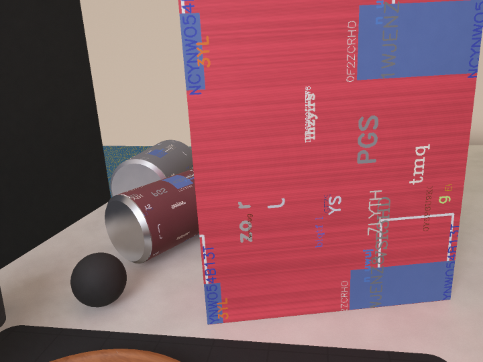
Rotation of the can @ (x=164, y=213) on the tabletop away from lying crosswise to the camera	51 deg
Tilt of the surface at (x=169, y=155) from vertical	56 deg
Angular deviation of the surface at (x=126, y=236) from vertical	0 deg
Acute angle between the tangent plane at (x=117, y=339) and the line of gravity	90 deg
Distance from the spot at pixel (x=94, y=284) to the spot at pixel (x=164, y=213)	9.0 cm
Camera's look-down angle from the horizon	18 deg
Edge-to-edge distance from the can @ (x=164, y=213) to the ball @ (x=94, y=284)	3.0 cm
